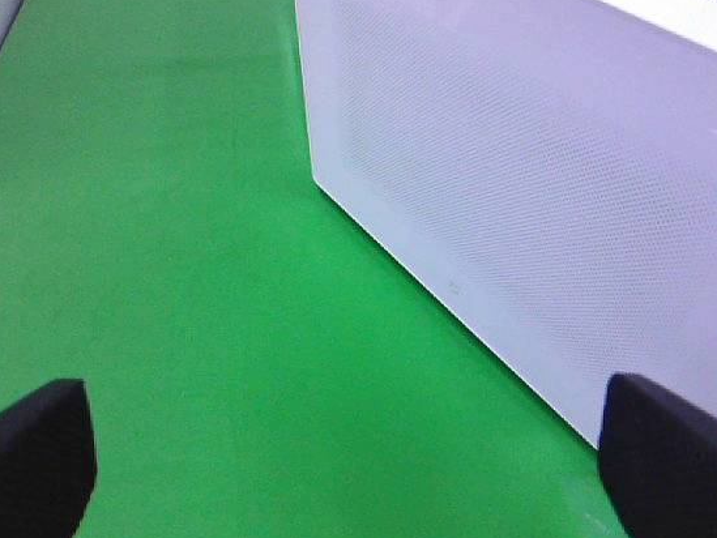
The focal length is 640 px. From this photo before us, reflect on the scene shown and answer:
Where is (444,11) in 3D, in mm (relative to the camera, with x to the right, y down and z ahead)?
(38, -114, 284)

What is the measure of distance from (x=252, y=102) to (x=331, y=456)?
377 mm

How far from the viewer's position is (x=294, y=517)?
36.6cm

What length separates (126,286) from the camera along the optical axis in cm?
48.3

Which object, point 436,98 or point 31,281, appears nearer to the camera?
point 436,98

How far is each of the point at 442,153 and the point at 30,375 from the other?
0.310 m

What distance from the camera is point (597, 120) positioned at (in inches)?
9.57

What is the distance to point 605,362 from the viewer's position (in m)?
0.316

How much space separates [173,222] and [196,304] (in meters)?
0.092

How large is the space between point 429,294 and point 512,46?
23.3cm

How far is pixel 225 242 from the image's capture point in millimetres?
509

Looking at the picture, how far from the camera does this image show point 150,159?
57.9 cm

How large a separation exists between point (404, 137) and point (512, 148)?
89 millimetres

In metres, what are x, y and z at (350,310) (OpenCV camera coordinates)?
(-0.006, 0.029, 0.460)

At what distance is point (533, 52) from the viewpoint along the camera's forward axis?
253 millimetres

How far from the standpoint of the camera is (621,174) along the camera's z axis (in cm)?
24.6

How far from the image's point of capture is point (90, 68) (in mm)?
682

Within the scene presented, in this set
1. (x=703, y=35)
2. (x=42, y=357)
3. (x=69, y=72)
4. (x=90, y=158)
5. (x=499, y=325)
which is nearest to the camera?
(x=703, y=35)

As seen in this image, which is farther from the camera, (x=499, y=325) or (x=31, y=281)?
(x=31, y=281)

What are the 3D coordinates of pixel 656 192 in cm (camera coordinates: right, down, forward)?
(10.8, -2.8, 23.7)

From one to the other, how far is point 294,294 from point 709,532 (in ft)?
1.288

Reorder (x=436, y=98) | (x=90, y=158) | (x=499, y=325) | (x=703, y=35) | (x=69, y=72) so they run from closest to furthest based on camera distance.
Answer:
(x=703, y=35) → (x=436, y=98) → (x=499, y=325) → (x=90, y=158) → (x=69, y=72)

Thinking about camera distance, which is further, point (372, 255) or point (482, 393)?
point (372, 255)
